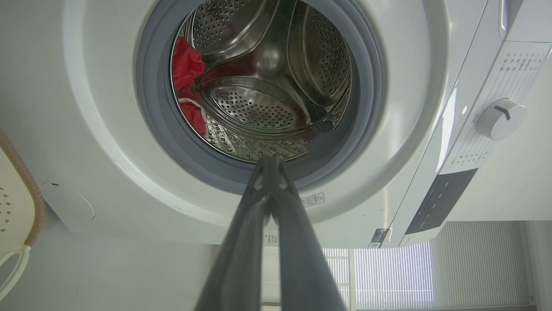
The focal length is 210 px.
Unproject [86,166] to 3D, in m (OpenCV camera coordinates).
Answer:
(-0.324, 0.028, 0.358)

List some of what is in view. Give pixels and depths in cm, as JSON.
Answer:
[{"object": "clothes", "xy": [186, 65], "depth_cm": 44.7}]

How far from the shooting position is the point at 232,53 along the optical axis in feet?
2.07

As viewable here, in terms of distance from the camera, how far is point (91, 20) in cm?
25.5

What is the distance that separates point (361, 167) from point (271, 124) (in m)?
0.46

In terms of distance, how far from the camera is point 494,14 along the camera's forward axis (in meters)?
0.22

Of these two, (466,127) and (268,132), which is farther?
(268,132)

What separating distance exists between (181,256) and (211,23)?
1.07 m

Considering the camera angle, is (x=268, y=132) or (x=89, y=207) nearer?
(x=89, y=207)

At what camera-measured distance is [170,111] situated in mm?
368

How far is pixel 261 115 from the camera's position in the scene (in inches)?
29.52

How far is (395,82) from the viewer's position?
0.28 metres

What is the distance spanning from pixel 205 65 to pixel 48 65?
0.42 meters

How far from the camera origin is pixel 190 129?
1.388 ft

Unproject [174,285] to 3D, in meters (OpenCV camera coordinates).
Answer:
(-0.479, 0.655, 1.012)

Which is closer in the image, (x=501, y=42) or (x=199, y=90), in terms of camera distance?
(x=501, y=42)

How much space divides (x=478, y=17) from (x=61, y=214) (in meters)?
0.77

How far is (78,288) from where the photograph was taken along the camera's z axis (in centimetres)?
52.1
